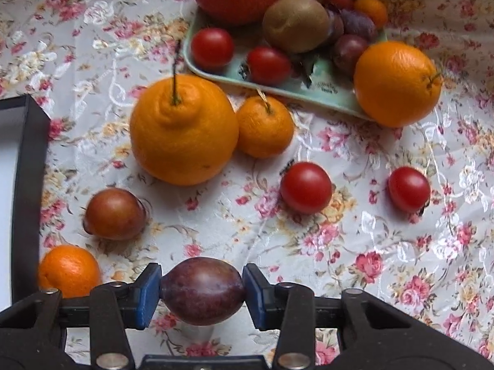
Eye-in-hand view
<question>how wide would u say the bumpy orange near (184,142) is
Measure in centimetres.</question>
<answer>6 centimetres</answer>
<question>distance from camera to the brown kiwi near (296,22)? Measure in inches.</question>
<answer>7 inches</answer>
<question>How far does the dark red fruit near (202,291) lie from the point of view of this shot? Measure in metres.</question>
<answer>0.12 metres</answer>
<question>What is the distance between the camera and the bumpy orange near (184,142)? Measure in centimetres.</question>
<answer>16 centimetres</answer>
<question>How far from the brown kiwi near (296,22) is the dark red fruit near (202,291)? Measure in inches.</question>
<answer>7 inches</answer>
